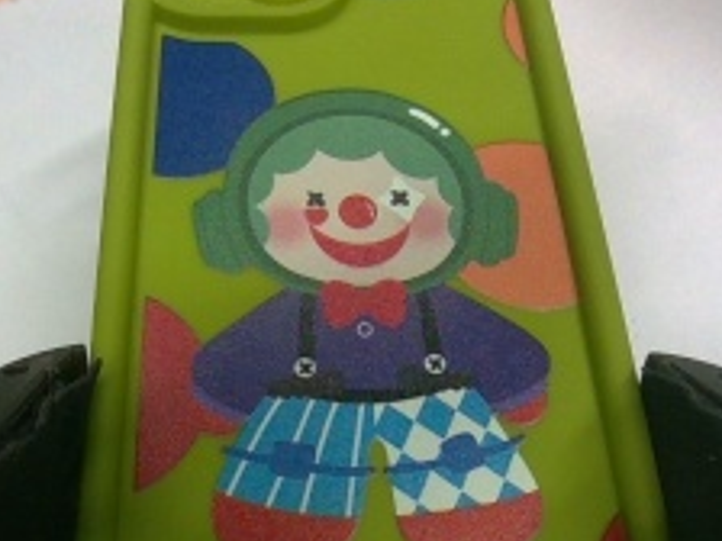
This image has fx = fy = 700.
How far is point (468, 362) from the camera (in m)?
0.090
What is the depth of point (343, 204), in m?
0.099
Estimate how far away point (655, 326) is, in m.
0.170
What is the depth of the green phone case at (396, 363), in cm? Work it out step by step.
True span ~ 6.7 cm
Endpoints: (104, 363), (630, 363)
Span in pixels = 630 - 104 = 526 px
Depth = focal length * true span / span in pixels = 700 * 6.7 / 526 = 8.9 cm
